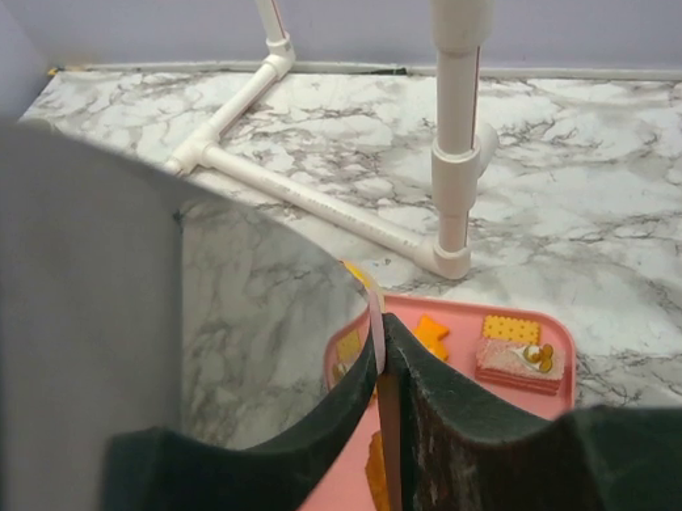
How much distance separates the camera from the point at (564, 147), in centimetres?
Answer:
56.6 centimeters.
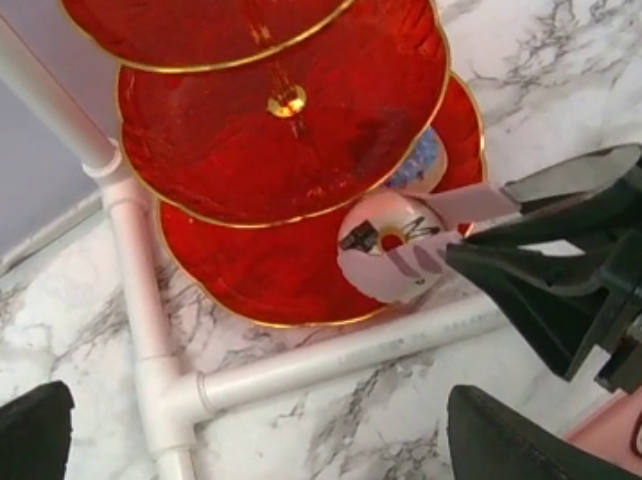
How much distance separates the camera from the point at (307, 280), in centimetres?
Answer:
51.1 centimeters.
